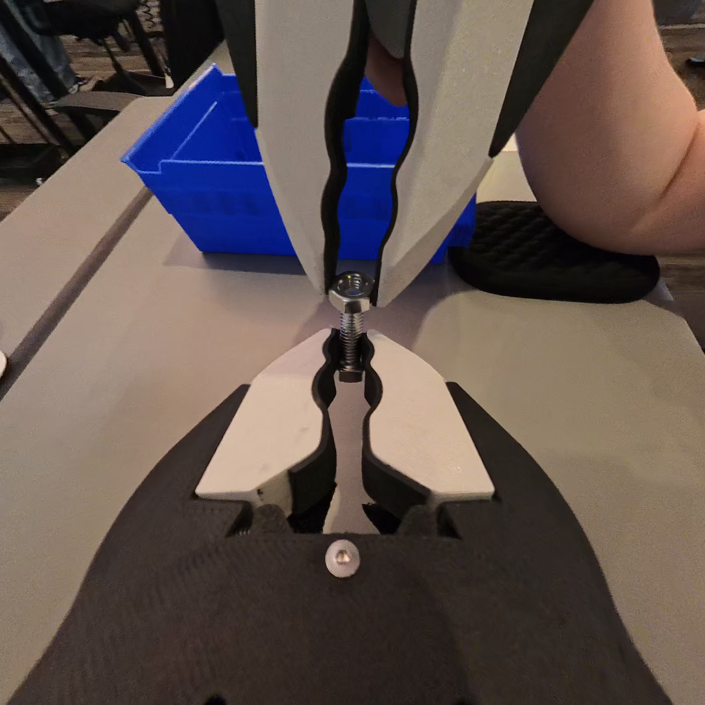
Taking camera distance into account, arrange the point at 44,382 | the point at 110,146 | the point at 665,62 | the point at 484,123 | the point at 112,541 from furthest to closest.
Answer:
the point at 110,146 > the point at 44,382 > the point at 665,62 > the point at 484,123 > the point at 112,541

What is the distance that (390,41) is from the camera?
105 mm

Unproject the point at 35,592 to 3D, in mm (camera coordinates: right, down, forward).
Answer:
(-194, 147, 181)

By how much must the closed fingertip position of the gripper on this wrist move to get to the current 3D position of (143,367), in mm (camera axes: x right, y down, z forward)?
(-183, 22, 115)

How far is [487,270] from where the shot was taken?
0.902 ft

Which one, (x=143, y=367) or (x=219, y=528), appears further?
(x=143, y=367)

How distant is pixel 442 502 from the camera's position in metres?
0.063

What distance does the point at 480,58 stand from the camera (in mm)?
72

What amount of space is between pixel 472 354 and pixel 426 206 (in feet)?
0.616

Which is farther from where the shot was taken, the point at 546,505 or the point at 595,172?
the point at 595,172

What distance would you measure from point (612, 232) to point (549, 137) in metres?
0.102

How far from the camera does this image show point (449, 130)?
3.13 inches

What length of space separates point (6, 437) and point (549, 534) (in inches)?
14.06

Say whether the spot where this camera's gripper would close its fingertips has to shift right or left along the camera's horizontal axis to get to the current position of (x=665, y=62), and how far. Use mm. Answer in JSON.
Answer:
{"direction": "right", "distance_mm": 198}

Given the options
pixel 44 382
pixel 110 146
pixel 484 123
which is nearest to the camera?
pixel 484 123

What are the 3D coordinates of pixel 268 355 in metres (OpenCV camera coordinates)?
(-0.074, 0.002, 0.260)

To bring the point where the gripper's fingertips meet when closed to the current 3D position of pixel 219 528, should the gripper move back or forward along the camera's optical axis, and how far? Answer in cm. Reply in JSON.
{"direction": "back", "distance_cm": 8.6}

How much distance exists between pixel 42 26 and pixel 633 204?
3.008 meters

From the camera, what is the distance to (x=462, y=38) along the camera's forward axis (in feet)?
0.234

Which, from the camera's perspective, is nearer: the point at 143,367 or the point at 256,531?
the point at 256,531

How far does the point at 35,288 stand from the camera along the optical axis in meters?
0.315

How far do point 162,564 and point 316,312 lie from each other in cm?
24.2

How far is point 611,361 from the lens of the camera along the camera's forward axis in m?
0.242

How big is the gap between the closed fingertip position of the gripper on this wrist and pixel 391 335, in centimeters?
12.7

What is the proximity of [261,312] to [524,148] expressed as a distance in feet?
0.867

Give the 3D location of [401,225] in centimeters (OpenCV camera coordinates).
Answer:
(1.5, -3.9, 9.1)

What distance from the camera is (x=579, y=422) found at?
8.62 inches
